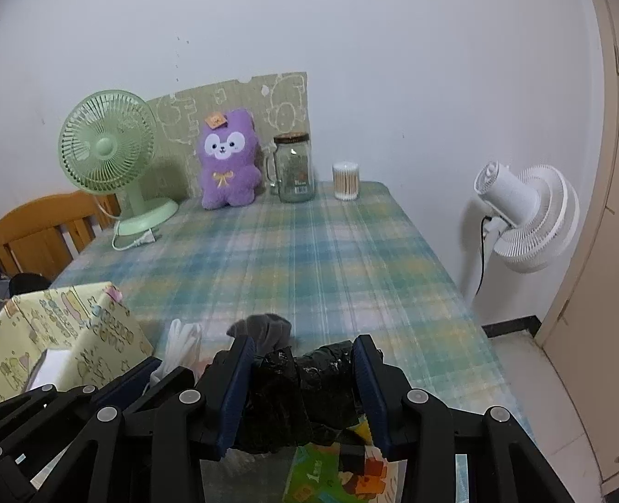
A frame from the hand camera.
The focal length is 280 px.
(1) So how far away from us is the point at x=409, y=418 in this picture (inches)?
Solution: 2.7
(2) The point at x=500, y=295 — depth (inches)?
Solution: 37.2
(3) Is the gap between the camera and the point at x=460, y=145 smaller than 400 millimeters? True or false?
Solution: false
